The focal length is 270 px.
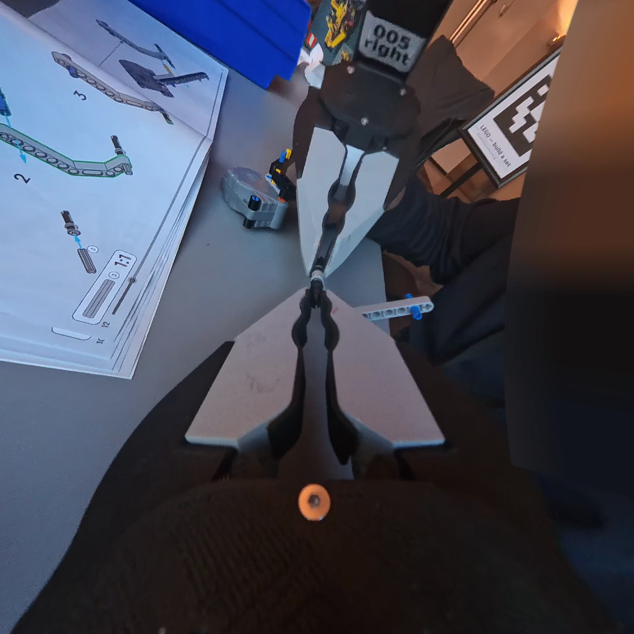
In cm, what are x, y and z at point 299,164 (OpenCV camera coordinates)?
(-1.1, -10.0, 17.5)

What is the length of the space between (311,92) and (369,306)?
0.16m

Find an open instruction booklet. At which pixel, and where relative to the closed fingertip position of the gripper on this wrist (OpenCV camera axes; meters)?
(86, 171), offset (-0.127, -0.065, -0.005)

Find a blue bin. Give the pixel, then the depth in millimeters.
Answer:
[240, 34], 316 millimeters

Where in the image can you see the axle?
(315, 286)

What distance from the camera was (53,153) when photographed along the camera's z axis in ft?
0.46

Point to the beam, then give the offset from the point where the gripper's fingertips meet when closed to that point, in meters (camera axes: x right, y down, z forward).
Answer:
(398, 308), offset (0.052, 0.010, 0.019)

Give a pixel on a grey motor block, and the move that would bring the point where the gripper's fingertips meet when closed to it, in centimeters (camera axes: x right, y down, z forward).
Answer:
(254,199), offset (-4.6, -7.2, 4.4)

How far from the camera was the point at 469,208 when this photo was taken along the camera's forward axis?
0.39 metres

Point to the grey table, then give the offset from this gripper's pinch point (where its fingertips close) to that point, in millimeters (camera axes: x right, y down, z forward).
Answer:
(223,308), offset (-60, 10, 17)

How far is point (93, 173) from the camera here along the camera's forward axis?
0.488 feet

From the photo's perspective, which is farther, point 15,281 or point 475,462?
point 15,281

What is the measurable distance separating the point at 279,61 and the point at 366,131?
271 millimetres

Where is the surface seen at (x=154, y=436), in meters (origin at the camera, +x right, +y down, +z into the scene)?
(-0.040, 0.029, 0.065)

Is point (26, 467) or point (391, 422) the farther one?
point (26, 467)

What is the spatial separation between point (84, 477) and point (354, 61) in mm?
284

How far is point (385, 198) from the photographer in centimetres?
18.0

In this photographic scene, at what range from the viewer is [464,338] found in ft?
0.95

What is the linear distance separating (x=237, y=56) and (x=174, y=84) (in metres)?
0.14

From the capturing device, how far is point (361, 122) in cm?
18.3

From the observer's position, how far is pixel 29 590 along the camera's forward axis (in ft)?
0.27

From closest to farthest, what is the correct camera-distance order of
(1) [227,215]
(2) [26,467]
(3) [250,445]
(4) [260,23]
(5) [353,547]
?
1. (5) [353,547]
2. (3) [250,445]
3. (2) [26,467]
4. (1) [227,215]
5. (4) [260,23]

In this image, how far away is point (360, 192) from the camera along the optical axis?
0.18 m
